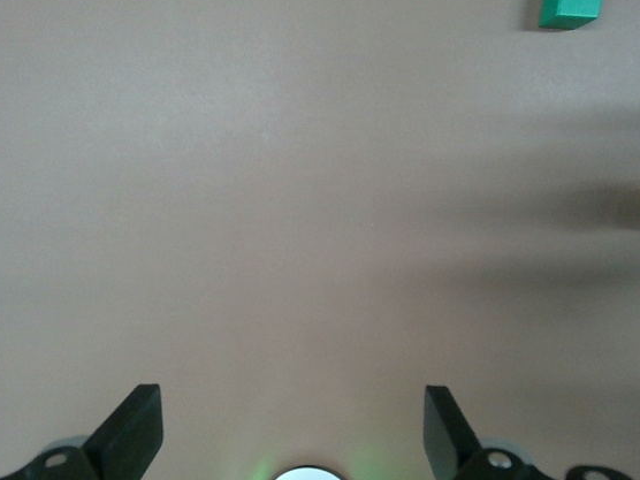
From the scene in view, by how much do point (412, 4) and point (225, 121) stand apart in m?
0.290

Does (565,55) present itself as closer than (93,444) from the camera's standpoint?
No

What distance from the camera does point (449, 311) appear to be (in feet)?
2.148

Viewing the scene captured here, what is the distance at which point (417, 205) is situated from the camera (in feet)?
2.055

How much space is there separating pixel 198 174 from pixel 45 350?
0.389 metres

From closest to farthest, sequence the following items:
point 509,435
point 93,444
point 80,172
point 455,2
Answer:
point 93,444 < point 455,2 < point 80,172 < point 509,435

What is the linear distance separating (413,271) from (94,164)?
1.593ft

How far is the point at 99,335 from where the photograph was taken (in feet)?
2.292

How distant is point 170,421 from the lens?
28.47 inches

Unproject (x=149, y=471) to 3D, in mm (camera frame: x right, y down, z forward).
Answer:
(-290, 393, 747)

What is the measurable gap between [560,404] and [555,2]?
56.1 centimetres

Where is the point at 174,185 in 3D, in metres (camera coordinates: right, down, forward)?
(-0.209, -0.078, 0.642)

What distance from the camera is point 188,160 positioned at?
63.3 cm

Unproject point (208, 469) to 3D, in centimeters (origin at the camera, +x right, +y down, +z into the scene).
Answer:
(-18.6, 38.3, 73.8)

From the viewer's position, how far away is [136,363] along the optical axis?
0.705 m

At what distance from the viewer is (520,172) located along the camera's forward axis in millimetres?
608

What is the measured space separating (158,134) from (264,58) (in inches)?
7.16

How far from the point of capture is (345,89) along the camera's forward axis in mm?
600

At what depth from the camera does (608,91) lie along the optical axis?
22.84 inches

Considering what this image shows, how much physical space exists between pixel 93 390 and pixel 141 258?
24.6cm

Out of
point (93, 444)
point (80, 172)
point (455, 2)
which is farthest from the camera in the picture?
point (80, 172)

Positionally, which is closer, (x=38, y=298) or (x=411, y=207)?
(x=411, y=207)
